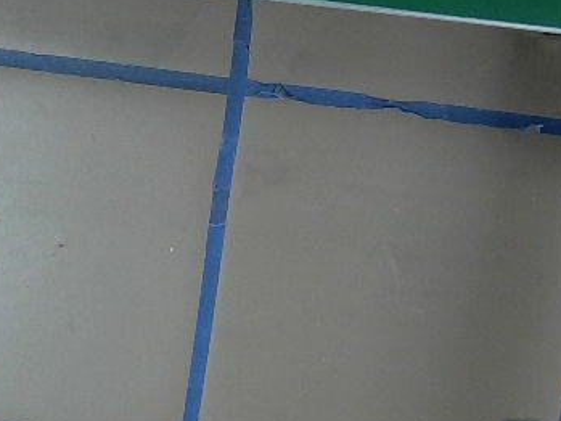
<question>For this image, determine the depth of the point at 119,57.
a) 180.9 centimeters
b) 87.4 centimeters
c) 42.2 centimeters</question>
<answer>c</answer>
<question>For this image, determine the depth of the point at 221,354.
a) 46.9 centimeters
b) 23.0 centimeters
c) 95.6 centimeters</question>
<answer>a</answer>
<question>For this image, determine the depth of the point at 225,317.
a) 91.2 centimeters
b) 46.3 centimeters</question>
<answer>b</answer>
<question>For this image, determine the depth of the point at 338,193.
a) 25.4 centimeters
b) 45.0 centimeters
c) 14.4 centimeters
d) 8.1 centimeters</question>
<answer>b</answer>
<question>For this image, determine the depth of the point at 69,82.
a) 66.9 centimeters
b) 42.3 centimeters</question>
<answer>b</answer>
